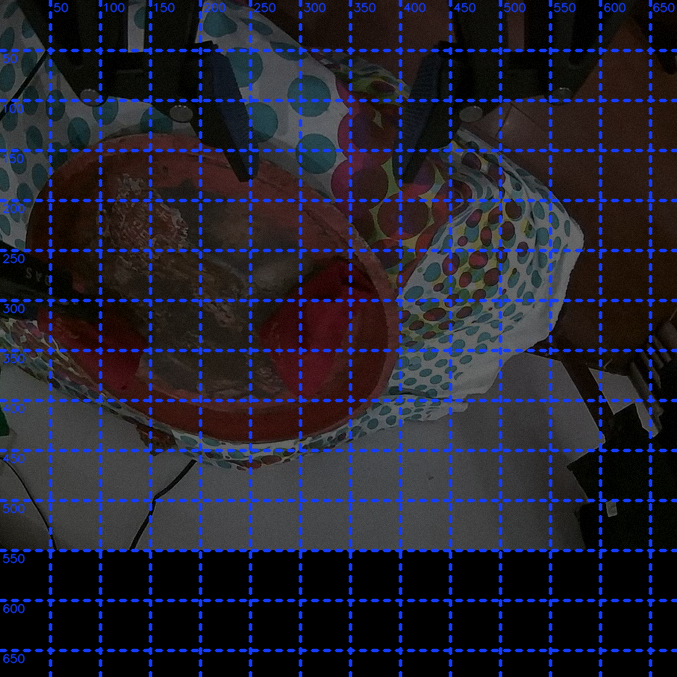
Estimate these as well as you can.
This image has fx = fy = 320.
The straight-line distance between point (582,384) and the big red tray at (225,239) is 37 inches.
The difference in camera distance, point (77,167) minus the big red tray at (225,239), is -3 inches.
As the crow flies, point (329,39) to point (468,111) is 28 inches.
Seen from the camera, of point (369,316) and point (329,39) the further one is point (329,39).
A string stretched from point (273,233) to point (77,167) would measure 5 inches.
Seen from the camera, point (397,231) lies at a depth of 8 inches.
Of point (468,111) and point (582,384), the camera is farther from point (582,384).
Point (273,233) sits 8 inches from the camera.
